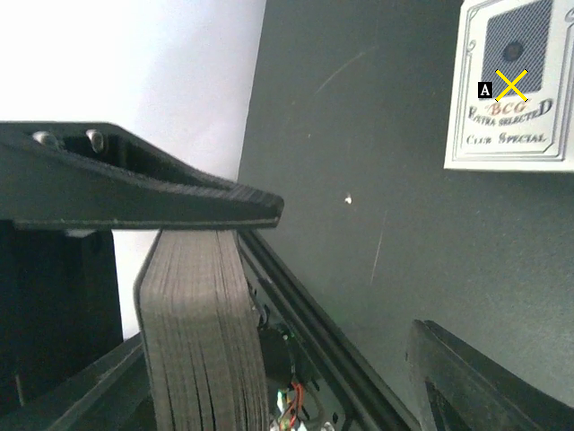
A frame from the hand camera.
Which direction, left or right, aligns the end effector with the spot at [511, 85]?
right
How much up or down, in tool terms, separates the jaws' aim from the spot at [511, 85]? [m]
up by 0.055
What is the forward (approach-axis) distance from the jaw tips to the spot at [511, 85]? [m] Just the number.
0.106
